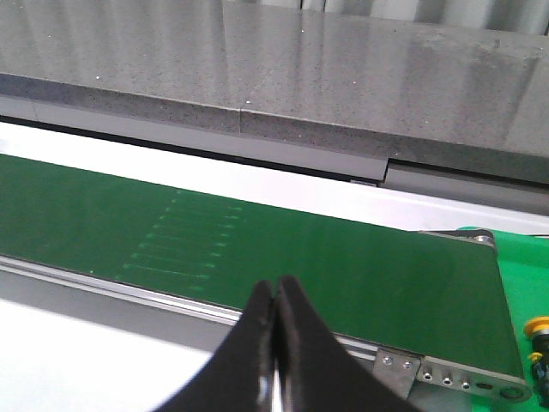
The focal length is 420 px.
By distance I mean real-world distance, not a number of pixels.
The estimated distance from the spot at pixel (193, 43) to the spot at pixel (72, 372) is 636 mm.
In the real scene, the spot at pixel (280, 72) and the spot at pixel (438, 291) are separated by 476 mm, point to point.
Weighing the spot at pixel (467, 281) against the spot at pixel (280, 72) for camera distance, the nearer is the spot at pixel (467, 281).
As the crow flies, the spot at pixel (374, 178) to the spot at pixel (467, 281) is 262 mm.
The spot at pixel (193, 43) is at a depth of 826 mm.
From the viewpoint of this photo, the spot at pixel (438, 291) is 389 mm away.
